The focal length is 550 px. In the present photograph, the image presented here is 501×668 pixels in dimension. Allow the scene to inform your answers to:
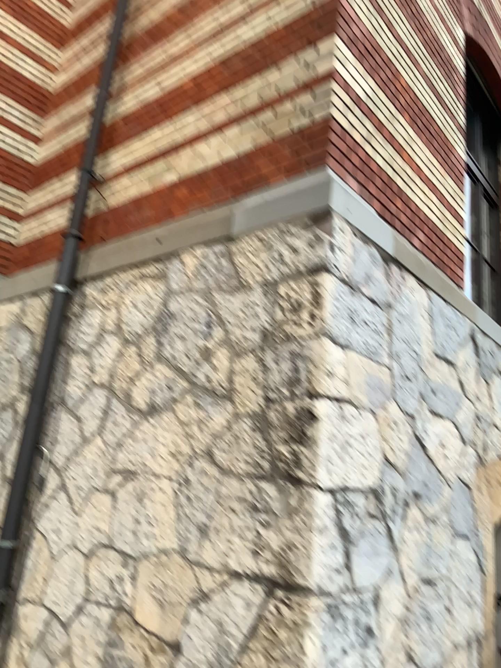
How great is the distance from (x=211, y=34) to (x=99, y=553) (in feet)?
10.8

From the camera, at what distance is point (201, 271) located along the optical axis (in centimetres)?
292

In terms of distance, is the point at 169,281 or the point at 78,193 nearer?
the point at 169,281

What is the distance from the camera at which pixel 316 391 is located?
7.46 feet

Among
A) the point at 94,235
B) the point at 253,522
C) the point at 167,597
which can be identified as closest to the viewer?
the point at 253,522

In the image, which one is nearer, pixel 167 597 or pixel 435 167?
pixel 167 597

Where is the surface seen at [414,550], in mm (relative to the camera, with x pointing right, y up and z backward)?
(827, -1119, -2770)

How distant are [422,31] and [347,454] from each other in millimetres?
3328

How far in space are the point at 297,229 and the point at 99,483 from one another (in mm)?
1719

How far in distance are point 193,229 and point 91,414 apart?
1.23 meters

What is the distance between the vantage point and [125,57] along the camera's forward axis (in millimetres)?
4371

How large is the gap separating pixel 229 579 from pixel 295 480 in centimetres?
49

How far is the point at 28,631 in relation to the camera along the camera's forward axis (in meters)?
3.00

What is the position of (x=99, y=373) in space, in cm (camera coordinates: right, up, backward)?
(-90, -28, -331)

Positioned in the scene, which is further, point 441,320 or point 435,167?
point 435,167

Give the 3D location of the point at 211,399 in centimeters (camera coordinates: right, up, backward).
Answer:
(-18, -34, -263)

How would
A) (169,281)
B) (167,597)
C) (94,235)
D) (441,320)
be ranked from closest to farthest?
(167,597) < (169,281) < (441,320) < (94,235)

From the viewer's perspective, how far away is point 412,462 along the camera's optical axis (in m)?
2.87

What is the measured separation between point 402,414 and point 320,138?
4.87 ft

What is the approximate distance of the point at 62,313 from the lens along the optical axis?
11.9ft

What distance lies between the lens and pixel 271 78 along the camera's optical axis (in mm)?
3205

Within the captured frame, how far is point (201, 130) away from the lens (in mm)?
3455

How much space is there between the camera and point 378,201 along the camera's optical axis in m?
3.15
